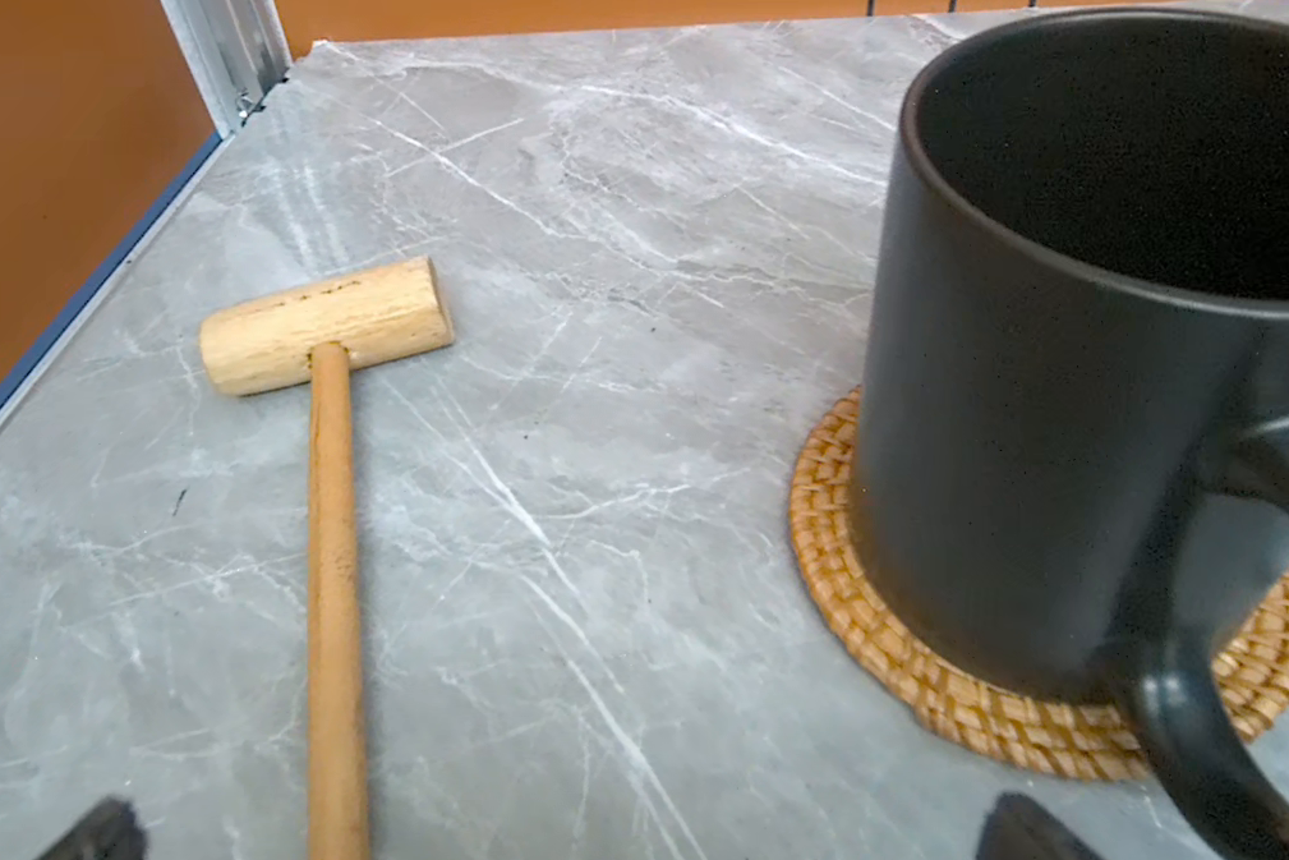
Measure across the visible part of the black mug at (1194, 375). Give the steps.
True size ~ 12.9 cm
Edges: (1193, 825), (1195, 11)
Apparent size = sqrt((1195 - 1193)**2 + (825 - 11)**2) = 814 px
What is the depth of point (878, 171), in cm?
31.4
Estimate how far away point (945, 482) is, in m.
0.151
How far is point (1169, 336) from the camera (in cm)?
11.0
